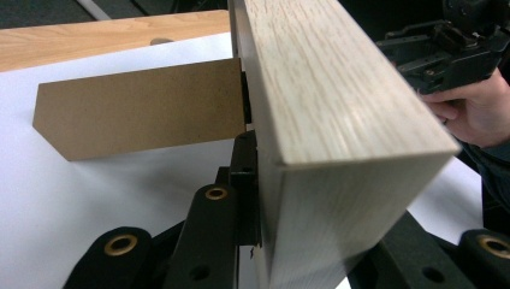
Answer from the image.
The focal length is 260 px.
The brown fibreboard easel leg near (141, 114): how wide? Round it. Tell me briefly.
The brown fibreboard easel leg near (141, 114) has a width of 6 cm.
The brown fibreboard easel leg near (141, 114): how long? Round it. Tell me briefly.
In real life, the brown fibreboard easel leg near (141, 114) is about 16 cm long.
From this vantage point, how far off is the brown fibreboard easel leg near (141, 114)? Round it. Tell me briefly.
Looking through the camera, the brown fibreboard easel leg near (141, 114) is about 19 cm away.
